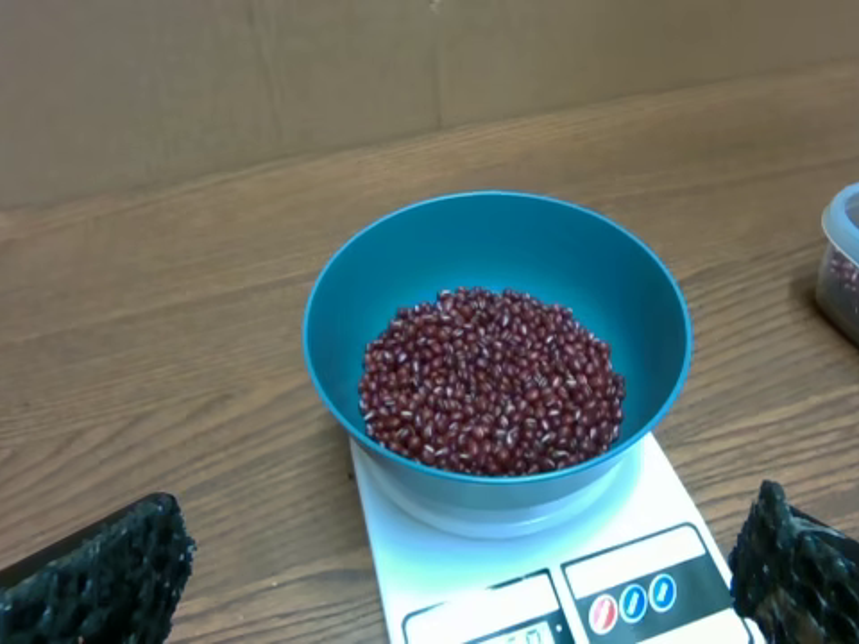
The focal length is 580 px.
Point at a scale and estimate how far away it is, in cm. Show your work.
Location: (598, 566)
Edges: (369, 539), (711, 539)
Apparent size = 711 − 369 = 342 px
Physical size ≈ 15.9 cm
Distance = focal length × physical size ÷ apparent size = 580 × 15.9 ÷ 342 = 27.0 cm
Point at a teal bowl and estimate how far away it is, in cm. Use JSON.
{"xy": [494, 240], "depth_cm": 32.3}
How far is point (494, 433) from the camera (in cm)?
27.2
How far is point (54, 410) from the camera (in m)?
0.34
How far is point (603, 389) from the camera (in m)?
0.29
